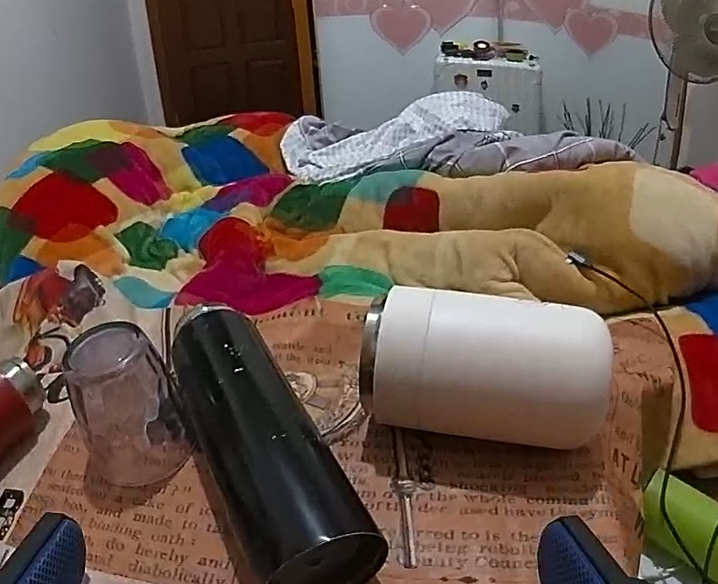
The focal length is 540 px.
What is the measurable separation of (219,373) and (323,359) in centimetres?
23.6

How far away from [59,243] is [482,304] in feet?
2.073

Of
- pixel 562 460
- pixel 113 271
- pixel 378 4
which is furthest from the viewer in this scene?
pixel 378 4

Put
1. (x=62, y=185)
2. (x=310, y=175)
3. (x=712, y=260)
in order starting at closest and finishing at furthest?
(x=712, y=260) → (x=62, y=185) → (x=310, y=175)

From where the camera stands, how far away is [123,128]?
0.998m

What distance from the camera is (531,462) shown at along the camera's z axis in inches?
12.04

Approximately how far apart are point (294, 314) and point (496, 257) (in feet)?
0.809

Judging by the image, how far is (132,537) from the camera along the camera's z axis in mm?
271

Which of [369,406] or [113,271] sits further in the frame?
[113,271]

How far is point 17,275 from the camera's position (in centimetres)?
65.6

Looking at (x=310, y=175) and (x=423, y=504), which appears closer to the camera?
(x=423, y=504)

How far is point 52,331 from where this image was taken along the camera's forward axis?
0.534 metres

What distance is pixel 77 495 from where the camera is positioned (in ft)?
0.968

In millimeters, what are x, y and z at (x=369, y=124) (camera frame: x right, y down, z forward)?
(54, -688, 2150)

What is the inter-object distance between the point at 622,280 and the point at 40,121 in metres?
2.127

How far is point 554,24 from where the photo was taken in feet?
6.043

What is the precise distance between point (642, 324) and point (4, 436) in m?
0.616

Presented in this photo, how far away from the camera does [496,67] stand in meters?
1.664

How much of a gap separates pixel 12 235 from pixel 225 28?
7.352 feet

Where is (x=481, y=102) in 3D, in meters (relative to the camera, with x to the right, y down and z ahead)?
(0.261, -0.404, 1.080)

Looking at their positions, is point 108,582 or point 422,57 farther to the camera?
point 422,57

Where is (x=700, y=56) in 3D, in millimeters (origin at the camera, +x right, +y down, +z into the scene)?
(1086, -781, 1353)

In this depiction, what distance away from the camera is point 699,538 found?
37.2 cm
